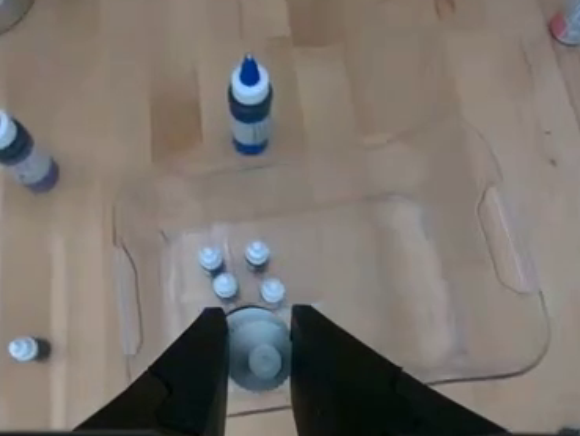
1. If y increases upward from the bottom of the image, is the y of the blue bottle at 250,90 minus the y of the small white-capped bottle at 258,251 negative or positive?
positive
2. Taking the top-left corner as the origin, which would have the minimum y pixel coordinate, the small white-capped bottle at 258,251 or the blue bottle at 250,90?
the blue bottle
